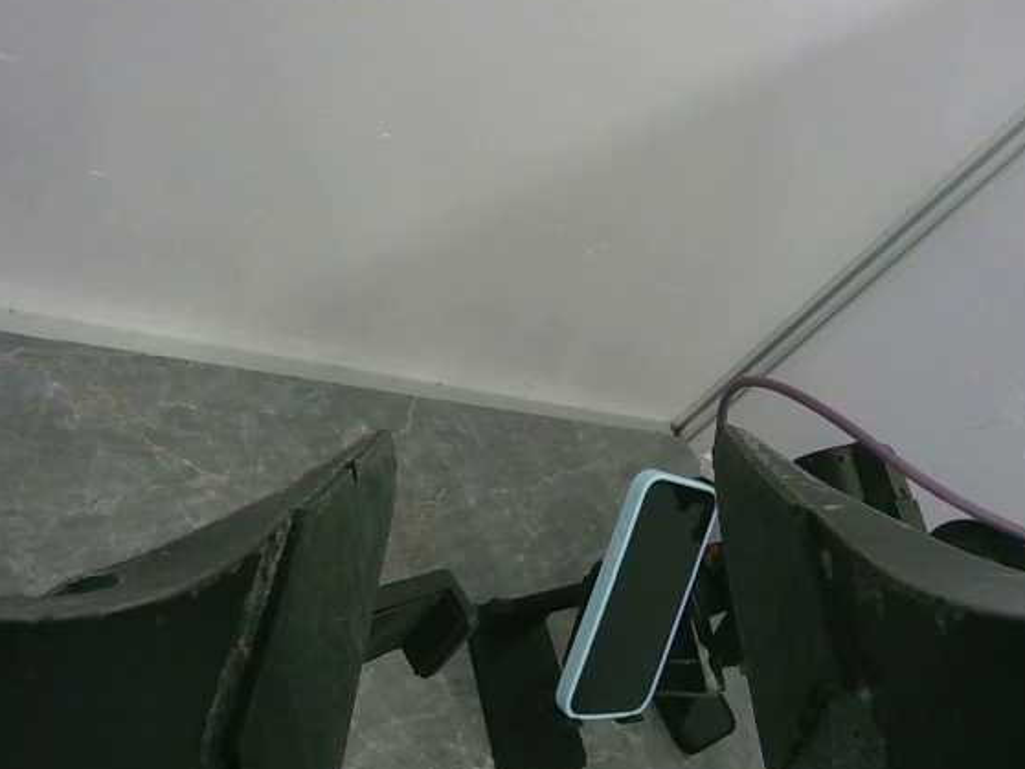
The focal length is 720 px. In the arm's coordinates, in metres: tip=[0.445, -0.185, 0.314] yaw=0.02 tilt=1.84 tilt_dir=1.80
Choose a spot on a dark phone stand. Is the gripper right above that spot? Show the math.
Dark phone stand: at (535, 740)
Where the gripper would land: below the image
Error right in the image ~ 0.198 m
Error up in the image ~ 0.147 m
Image right, in the arm's axes = (cos(yaw), sin(yaw)) = (cos(0.02), sin(0.02)) = (1.000, 0.020)
Image up, in the arm's axes = (-sin(yaw), cos(yaw)) = (-0.020, 1.000)
Move = error right * image right + error up * image up = 0.198 * (1.000, 0.020) + 0.147 * (-0.020, 1.000) = (0.195, 0.151) m
Target = tip + move = (0.445, -0.185) + (0.195, 0.151) = (0.640, -0.034) m
Distance to move = sqrt(0.195**2 + 0.151**2) = 0.247 m
Lined up (within 0.02 m)? 0.247 >= 0.02, so no
